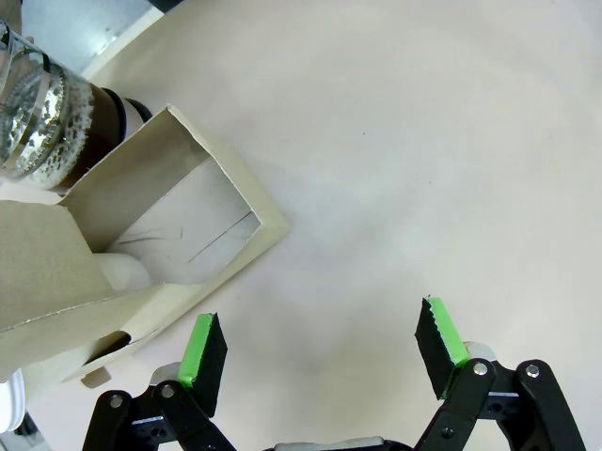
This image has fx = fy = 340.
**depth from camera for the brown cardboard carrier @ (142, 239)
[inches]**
Depth: 10.2 inches.

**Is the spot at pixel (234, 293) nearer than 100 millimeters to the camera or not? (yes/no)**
no

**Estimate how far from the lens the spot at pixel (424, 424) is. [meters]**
0.219 meters.

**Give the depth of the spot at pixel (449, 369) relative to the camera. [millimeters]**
96 millimeters.

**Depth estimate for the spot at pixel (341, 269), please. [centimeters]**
Its depth is about 23.5 centimeters.

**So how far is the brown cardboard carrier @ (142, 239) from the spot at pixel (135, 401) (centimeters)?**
I get 19.5 centimeters.

